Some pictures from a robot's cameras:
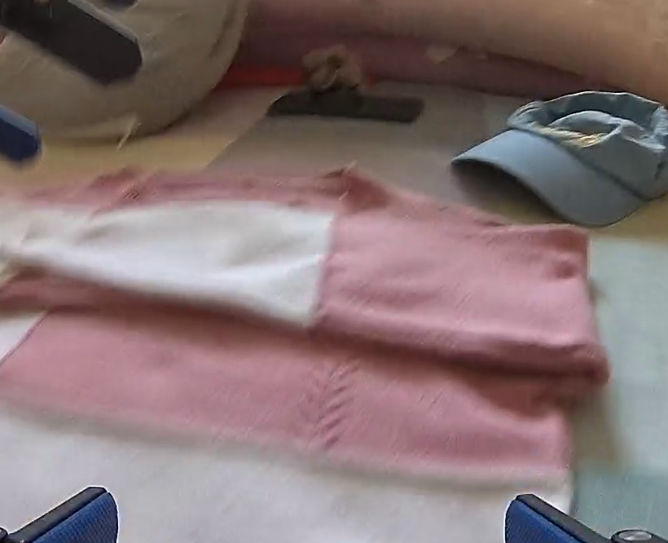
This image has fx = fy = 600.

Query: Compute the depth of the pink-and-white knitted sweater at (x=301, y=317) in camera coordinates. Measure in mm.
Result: 302 mm
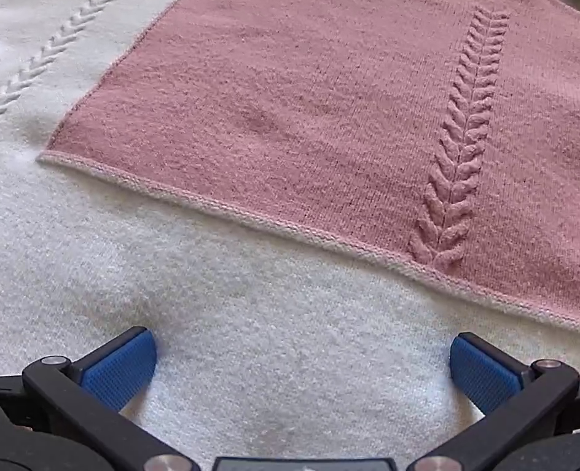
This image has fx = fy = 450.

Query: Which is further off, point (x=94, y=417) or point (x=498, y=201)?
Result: point (x=498, y=201)
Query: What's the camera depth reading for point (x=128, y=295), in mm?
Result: 151 mm
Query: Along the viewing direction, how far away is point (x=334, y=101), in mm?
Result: 196 mm
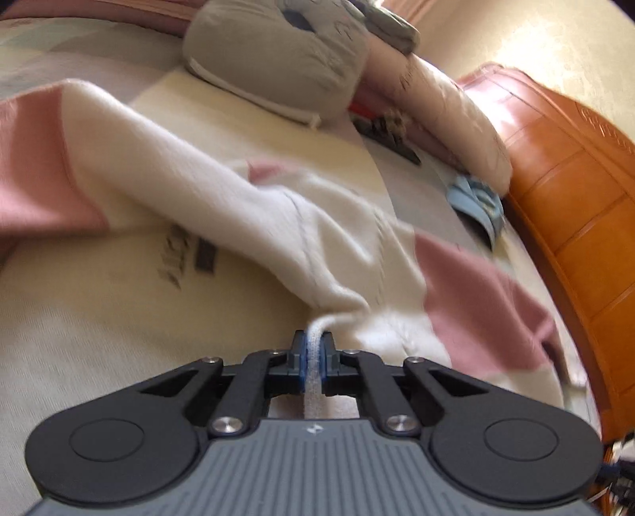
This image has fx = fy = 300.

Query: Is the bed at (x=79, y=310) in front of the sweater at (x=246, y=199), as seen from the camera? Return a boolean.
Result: true
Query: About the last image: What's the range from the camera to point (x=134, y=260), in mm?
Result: 147 mm
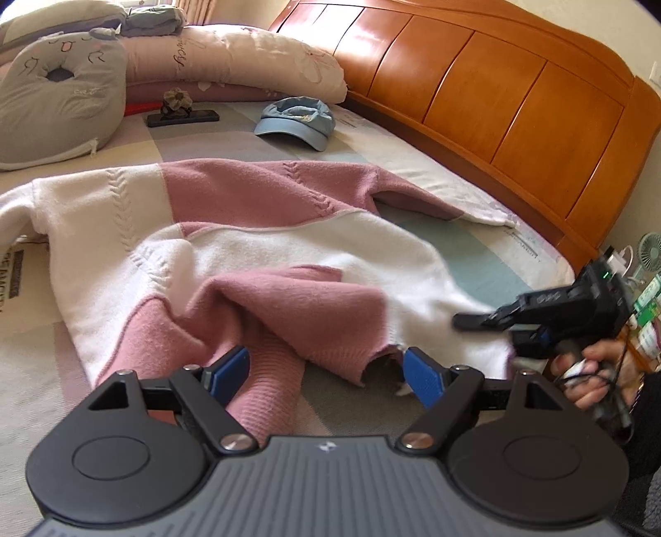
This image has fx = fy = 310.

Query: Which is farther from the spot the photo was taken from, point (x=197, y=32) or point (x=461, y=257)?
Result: point (x=197, y=32)
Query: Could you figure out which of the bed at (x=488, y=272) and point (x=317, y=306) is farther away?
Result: the bed at (x=488, y=272)
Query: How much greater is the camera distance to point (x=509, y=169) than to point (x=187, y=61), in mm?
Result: 139 mm
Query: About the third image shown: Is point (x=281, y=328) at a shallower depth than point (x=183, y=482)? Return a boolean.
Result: false
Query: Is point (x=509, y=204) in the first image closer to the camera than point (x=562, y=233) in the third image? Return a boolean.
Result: true
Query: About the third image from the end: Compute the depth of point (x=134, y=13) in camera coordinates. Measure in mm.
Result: 242 mm
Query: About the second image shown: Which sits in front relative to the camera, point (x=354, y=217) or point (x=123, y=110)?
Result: point (x=354, y=217)
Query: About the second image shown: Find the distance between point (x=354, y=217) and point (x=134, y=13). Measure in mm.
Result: 188 mm
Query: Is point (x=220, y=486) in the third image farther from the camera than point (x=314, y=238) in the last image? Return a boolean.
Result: false
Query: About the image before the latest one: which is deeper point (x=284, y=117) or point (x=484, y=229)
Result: point (x=484, y=229)
